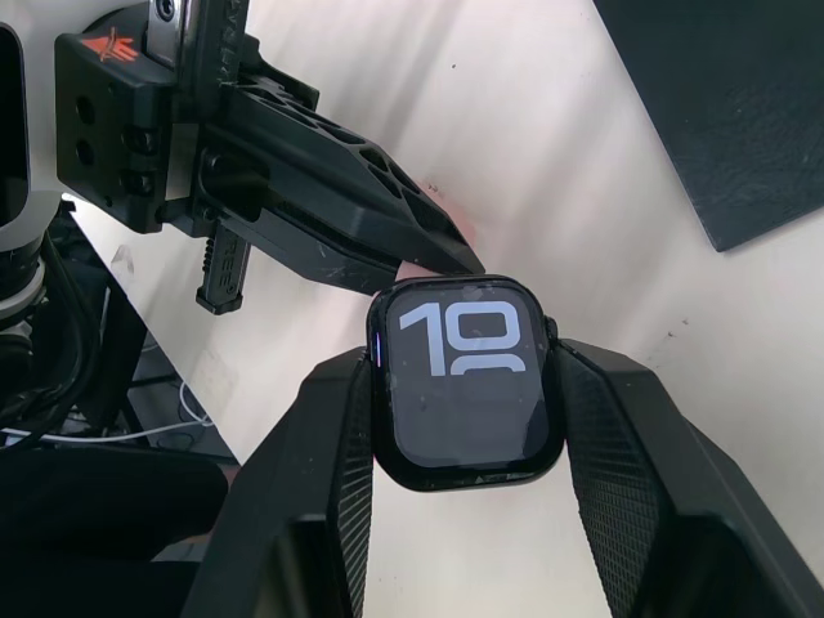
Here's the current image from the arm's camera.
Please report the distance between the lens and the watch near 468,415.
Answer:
90 millimetres
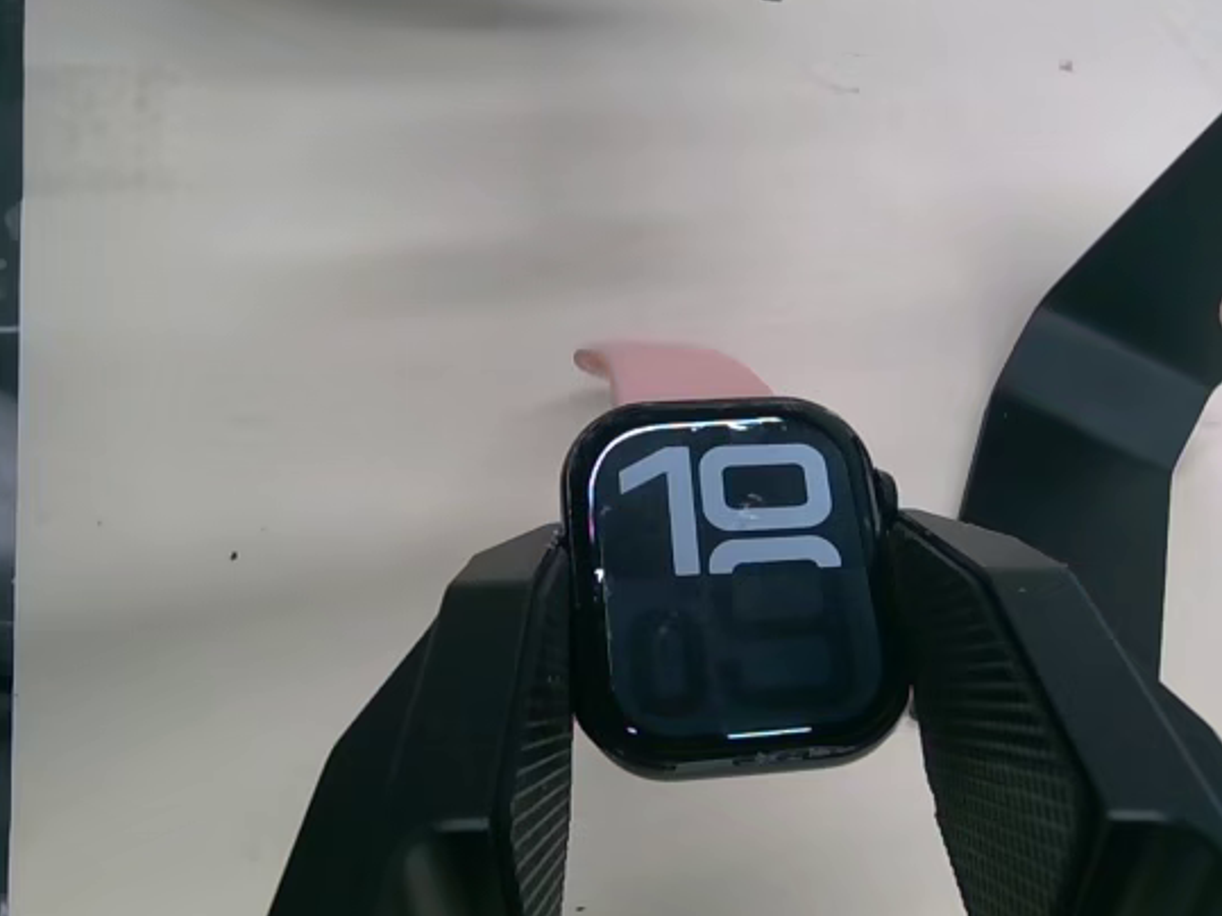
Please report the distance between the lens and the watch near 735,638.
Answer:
89 millimetres
